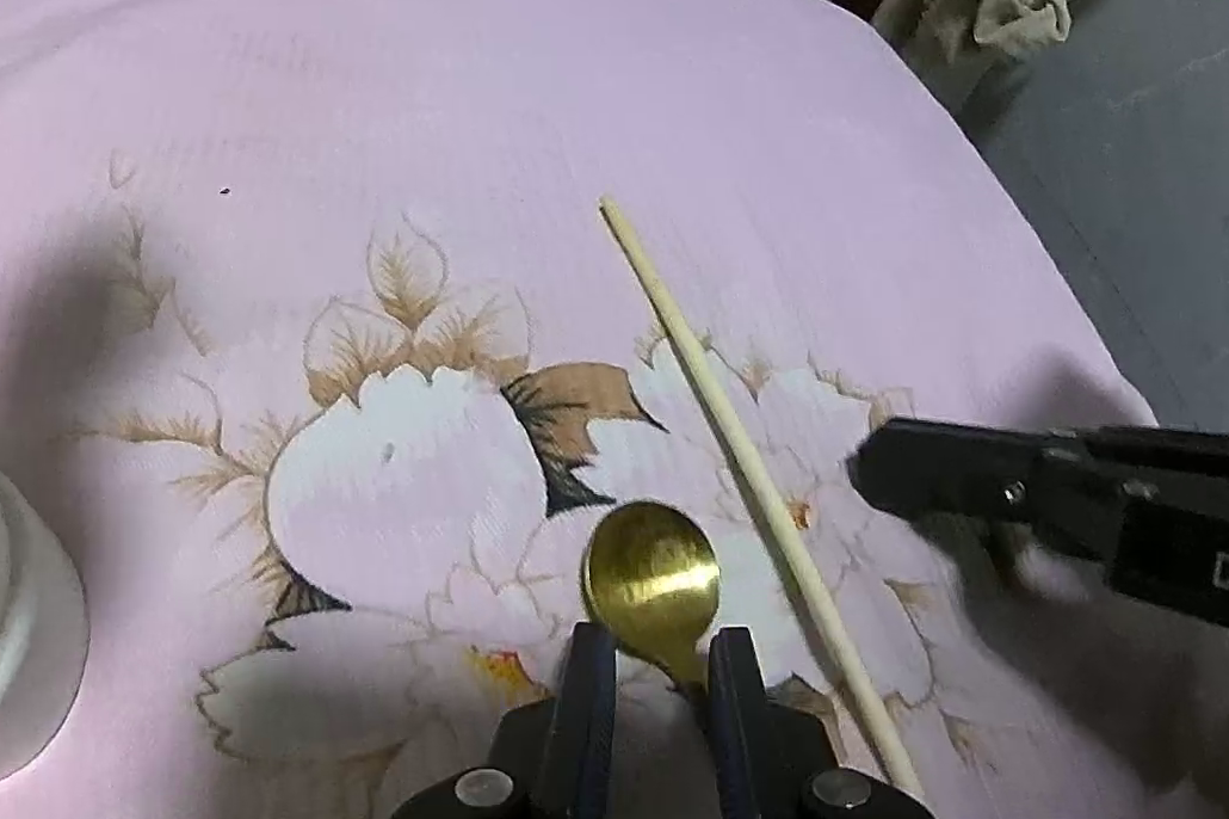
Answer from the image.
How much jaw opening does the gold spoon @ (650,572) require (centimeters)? 2.5 cm, roughly.
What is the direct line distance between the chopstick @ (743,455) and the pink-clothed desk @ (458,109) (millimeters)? Estimated: 129 mm.
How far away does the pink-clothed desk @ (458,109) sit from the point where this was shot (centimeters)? Somewhere near 18.8 cm.
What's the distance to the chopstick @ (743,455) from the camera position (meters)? It's about 0.159 m away.
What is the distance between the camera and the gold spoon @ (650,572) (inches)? 5.2 in.
